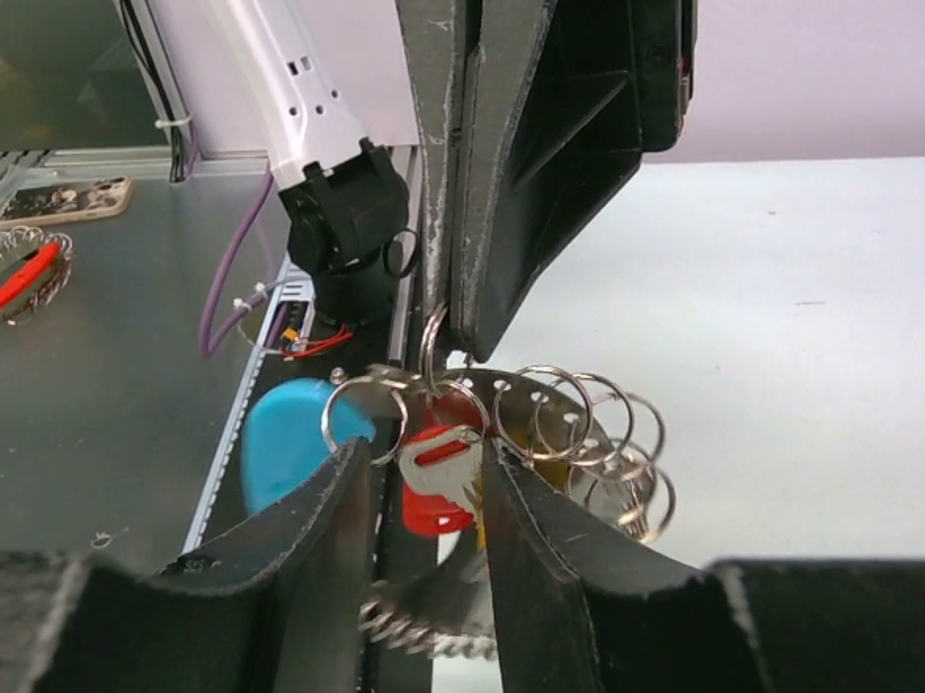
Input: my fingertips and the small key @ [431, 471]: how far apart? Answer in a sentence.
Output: From the end effector fingertips to the small key @ [431, 471] it is 0.4 inches.
